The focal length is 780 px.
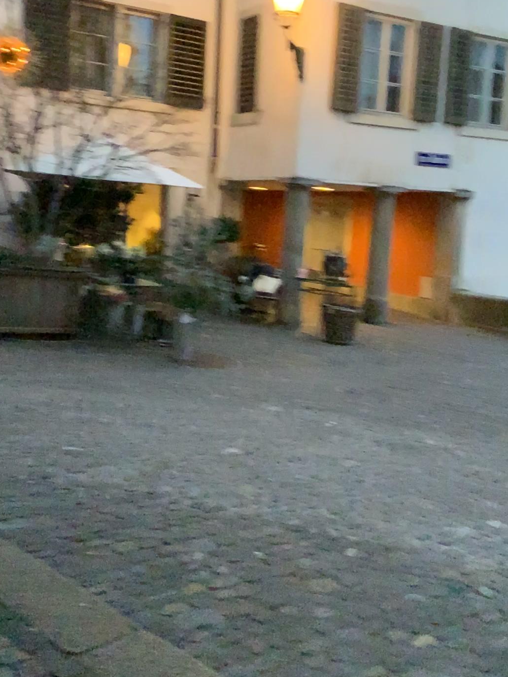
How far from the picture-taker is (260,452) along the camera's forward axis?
5.05 meters

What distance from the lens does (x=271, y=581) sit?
11.0 ft

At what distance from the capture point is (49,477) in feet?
14.0

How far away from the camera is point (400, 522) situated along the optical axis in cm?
404

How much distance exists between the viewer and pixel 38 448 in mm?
4725

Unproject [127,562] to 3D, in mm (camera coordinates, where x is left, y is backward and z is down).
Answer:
(540, -3423, 951)

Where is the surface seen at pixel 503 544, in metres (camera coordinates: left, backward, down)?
(-1.19, -3.82, 0.98)

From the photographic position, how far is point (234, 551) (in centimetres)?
360

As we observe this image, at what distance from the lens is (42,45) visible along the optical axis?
359 cm

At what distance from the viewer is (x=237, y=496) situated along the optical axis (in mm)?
4241

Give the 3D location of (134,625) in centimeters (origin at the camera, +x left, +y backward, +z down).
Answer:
(43, -291, 103)

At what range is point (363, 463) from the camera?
496 centimetres
